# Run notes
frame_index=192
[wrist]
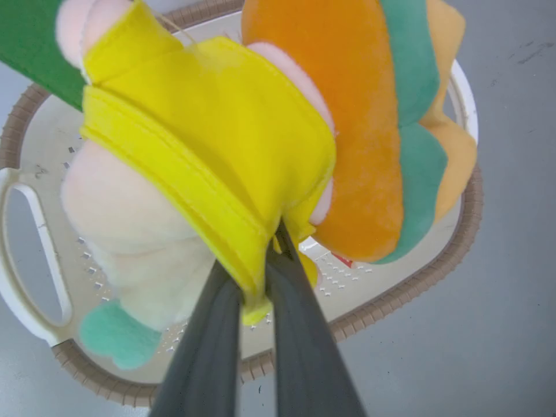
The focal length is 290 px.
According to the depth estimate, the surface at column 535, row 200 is 14 inches from the camera.
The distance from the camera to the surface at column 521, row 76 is 15 inches.
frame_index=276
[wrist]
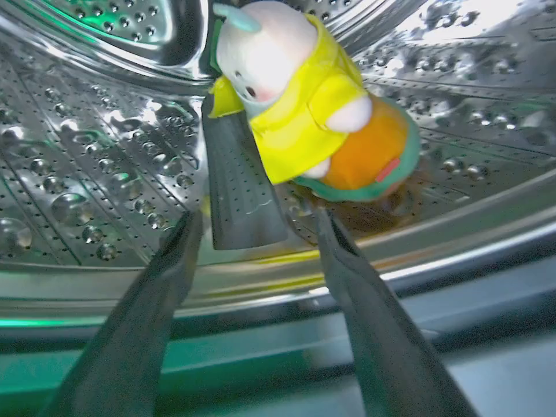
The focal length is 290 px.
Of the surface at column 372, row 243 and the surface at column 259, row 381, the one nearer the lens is the surface at column 259, row 381.
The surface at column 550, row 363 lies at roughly 4 inches from the camera.
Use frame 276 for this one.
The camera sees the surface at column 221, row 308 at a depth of 4 inches.
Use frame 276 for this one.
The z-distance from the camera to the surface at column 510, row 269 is 4 inches.
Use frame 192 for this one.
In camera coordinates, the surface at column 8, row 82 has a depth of 7 inches.
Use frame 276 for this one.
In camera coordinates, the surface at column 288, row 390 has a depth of 4 inches.
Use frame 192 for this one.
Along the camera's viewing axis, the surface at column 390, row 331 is 13 inches out.
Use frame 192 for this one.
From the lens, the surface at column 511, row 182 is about 14 inches away.
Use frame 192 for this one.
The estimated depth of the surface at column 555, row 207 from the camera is 14 inches.
